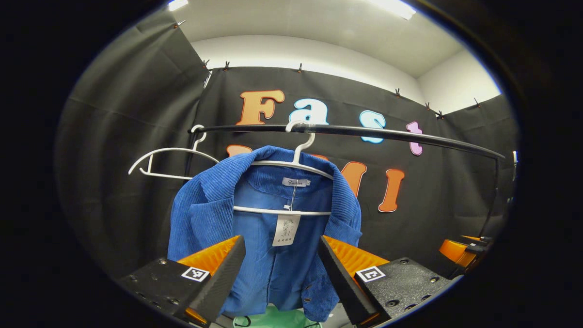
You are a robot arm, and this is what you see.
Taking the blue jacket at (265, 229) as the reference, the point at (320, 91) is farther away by 63.2 cm.
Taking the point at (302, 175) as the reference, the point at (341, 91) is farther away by 58.6 cm.
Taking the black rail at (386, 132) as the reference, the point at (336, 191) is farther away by 5.7 cm.
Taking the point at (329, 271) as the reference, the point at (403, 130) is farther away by 63.2 cm.
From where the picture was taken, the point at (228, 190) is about 18.3 cm away.
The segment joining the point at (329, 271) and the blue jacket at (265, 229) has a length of 19.2 cm.
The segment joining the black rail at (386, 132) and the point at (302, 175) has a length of 17.0 cm.
